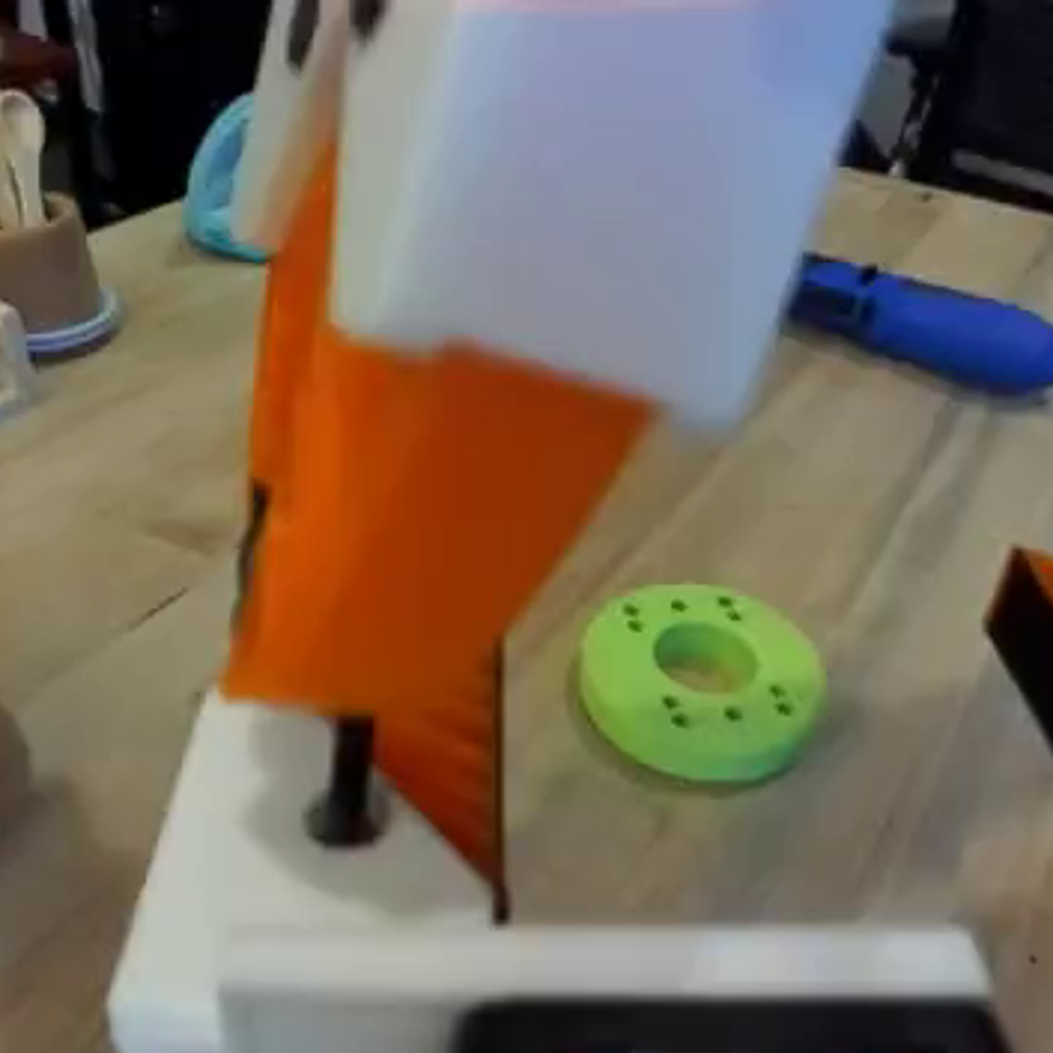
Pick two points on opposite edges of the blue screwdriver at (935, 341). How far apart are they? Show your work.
Physical span ≈ 4.5 cm
Edges: (927, 370), (950, 290)
Span in pixels = sqrt((950 - 927)^2 + (370 - 290)^2) = 83 px
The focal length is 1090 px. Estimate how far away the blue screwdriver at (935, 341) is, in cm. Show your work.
Depth = focal length * physical span / span in pixels = 1090 * 4.5 / 83 = 59.1 cm
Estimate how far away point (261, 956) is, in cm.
10.3
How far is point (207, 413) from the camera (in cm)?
54.9
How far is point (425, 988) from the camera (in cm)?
10.2
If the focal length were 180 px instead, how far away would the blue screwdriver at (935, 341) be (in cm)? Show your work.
Depth = focal length * physical span / span in pixels = 180 * 4.5 / 83 = 9.8 cm
